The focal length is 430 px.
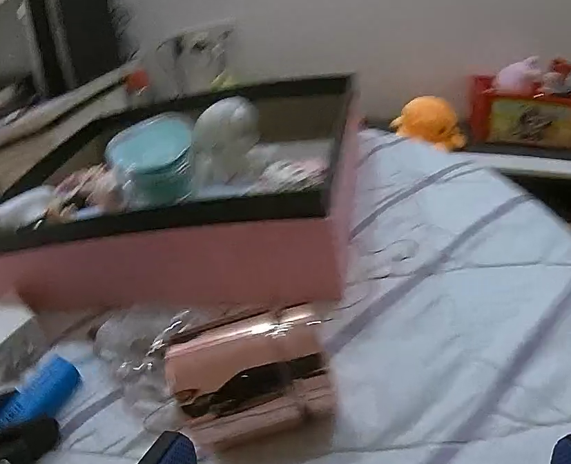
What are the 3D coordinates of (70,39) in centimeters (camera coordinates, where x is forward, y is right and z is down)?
(107.7, -66.5, -60.1)

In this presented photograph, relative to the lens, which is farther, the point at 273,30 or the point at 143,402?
the point at 273,30

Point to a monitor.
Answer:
(0, 58)

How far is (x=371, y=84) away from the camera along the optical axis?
50.73 inches

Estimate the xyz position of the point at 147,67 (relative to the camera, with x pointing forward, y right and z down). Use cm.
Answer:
(139.2, -50.7, -59.7)

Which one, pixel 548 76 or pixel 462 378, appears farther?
pixel 548 76

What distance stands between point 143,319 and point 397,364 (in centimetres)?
13.4

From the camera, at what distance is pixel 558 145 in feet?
3.364

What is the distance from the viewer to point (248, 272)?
0.200 m

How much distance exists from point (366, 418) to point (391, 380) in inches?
0.77

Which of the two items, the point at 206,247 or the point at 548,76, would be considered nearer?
the point at 206,247

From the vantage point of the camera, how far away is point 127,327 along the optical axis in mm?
213

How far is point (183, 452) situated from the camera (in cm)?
10.0

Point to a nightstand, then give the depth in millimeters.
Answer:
[545, 168], 933 millimeters

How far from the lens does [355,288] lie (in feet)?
0.664

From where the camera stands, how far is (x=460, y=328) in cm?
16.7

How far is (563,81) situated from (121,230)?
132.2 cm

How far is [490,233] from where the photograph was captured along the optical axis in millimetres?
221

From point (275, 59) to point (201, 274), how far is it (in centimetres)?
125.0
